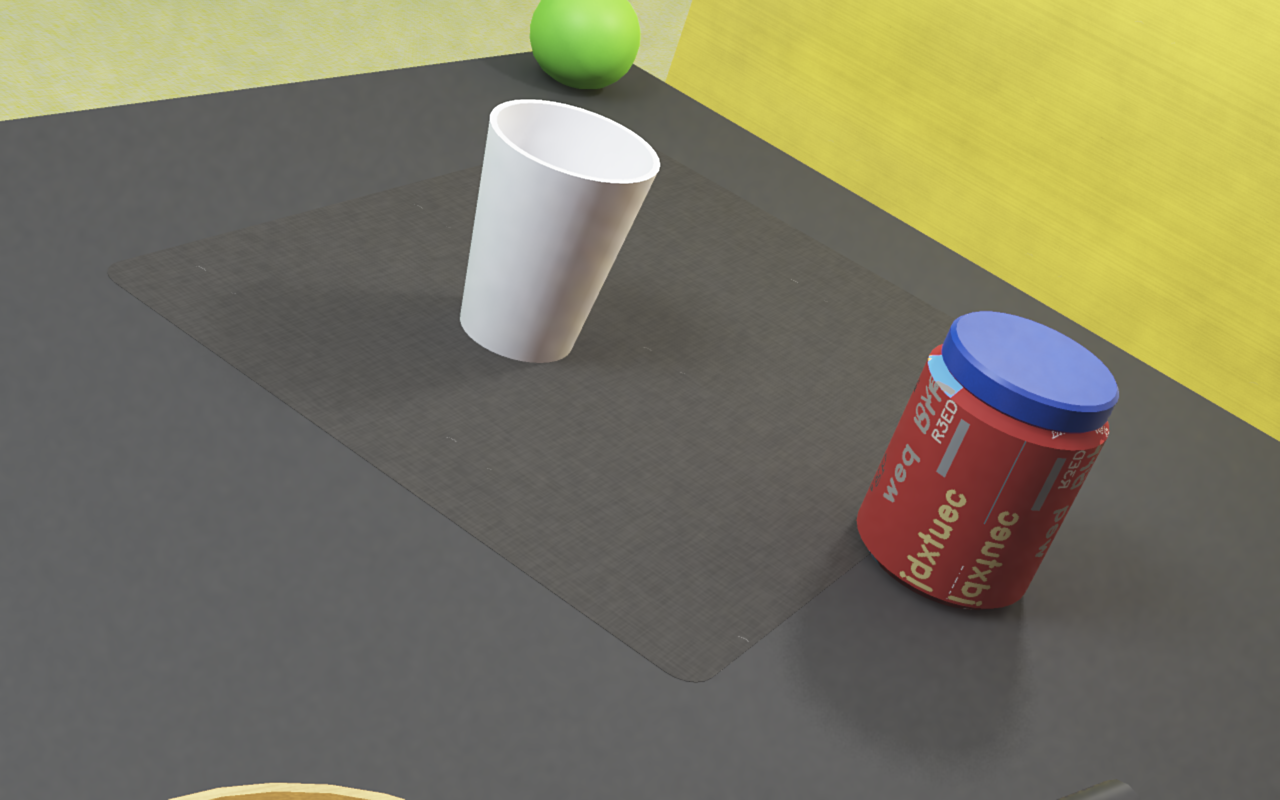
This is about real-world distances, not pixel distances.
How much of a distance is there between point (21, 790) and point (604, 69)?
0.751 metres

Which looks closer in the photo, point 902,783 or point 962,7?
point 902,783

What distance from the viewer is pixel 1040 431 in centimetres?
74.7

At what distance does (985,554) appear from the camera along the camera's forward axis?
2.544 ft

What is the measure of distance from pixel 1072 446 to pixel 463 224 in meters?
0.388

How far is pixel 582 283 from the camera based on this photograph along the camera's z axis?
847mm

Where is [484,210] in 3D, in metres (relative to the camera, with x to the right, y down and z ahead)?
(-0.076, -0.093, 0.839)

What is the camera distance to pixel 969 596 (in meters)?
0.788

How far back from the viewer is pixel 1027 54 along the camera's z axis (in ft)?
4.097

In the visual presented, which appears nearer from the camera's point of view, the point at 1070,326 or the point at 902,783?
the point at 902,783

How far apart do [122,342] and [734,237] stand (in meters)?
0.431

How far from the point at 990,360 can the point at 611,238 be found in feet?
0.646

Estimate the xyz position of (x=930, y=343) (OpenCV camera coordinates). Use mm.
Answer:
(175, -34, 1036)

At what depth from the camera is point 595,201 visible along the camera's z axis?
0.814 meters

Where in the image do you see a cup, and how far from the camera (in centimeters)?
[549, 224], 81.9 centimeters

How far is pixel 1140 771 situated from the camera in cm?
73.5

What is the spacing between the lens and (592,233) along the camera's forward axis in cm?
82.6

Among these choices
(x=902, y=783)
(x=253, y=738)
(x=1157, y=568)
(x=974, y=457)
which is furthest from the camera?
(x=1157, y=568)
